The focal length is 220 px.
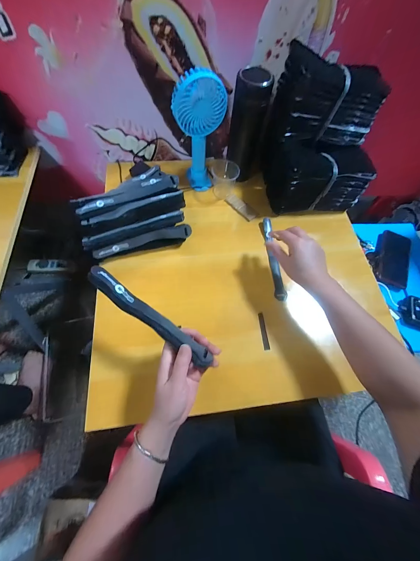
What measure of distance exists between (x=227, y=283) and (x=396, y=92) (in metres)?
1.361

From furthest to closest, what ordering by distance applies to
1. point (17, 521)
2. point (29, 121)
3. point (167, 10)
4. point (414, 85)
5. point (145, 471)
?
point (414, 85) → point (17, 521) → point (29, 121) → point (167, 10) → point (145, 471)

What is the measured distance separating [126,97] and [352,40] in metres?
1.316

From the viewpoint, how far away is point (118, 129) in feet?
1.826

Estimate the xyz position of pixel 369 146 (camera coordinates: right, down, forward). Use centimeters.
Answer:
(88.7, -74.0, 121.9)

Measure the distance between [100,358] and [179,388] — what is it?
7.60 inches

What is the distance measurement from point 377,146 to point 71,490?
1957 mm

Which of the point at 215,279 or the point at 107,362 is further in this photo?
the point at 215,279

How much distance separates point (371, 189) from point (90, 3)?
1.443m

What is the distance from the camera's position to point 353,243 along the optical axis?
53.7 centimetres

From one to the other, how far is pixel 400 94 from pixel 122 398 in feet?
5.371

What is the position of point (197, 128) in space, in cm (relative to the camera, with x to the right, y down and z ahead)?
(-2.7, -32.3, 46.6)

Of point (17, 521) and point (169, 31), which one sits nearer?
point (169, 31)

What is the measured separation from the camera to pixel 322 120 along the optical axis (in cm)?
47.9

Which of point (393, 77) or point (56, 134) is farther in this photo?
point (393, 77)

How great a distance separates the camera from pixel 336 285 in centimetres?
35.5

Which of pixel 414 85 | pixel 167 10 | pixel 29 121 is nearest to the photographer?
pixel 167 10

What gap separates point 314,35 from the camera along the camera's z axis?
44.7 centimetres

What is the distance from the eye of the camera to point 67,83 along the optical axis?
47.5 centimetres

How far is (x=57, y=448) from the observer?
79.0 centimetres

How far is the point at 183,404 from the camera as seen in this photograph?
0.944ft

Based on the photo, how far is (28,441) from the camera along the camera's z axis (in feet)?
2.586

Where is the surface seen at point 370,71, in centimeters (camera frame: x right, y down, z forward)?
(36.0, -46.7, 49.1)
